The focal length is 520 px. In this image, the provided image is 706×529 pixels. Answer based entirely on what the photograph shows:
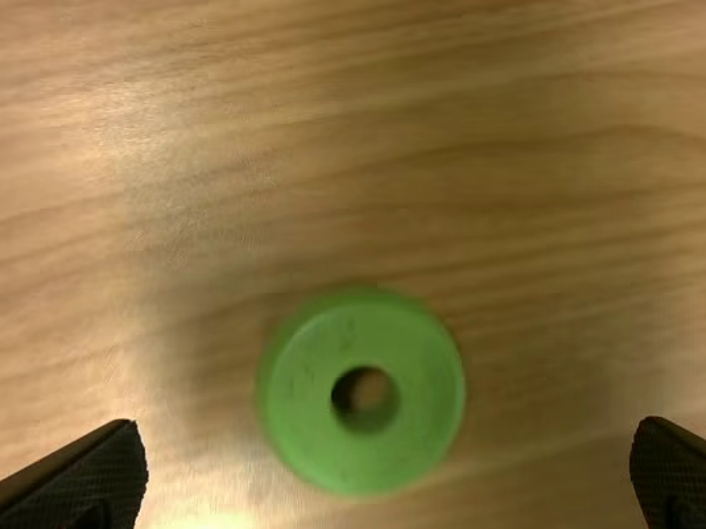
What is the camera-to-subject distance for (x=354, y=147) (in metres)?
0.138

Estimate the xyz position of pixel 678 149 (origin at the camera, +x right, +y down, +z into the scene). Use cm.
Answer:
(9.6, -3.4, 14.6)

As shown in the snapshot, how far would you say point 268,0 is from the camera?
135 mm

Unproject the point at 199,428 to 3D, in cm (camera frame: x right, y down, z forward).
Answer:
(-4.1, 4.3, 13.9)

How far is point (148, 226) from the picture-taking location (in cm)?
13.5

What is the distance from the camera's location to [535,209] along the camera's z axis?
0.143 metres

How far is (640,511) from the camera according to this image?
15.0 cm

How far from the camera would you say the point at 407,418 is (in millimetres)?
123

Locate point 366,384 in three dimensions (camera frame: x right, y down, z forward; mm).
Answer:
(4, 33, 141)

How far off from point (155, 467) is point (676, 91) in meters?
0.180

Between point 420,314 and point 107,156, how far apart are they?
0.088 metres

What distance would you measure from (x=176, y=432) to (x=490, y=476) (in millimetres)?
88

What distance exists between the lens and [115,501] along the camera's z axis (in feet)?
0.244

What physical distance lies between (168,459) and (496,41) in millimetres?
144

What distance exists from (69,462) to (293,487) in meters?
0.082

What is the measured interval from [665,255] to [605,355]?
3.5 centimetres

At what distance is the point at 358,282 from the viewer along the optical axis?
0.140 metres

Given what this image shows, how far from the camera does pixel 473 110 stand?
0.460 feet
